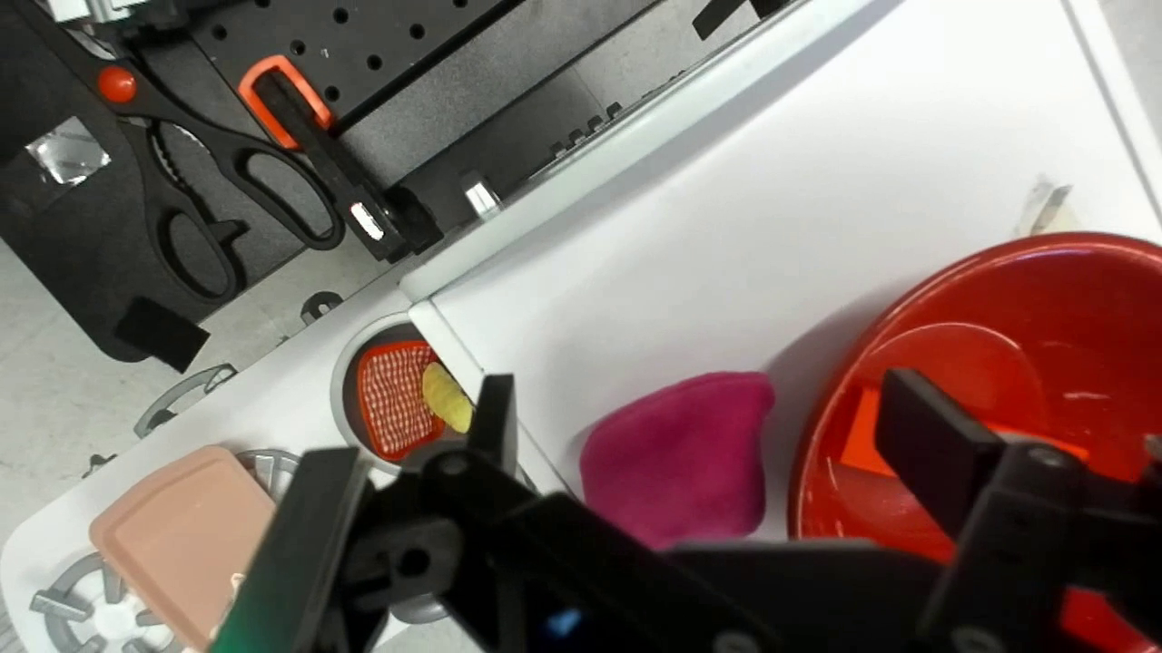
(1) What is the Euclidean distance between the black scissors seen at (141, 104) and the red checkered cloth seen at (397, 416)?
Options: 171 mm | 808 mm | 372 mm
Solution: 372 mm
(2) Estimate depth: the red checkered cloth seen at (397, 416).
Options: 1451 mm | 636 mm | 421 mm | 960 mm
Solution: 636 mm
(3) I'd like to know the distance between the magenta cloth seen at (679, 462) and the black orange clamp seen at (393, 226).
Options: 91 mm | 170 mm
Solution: 170 mm
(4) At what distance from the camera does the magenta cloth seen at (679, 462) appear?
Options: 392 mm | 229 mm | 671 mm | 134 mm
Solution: 229 mm
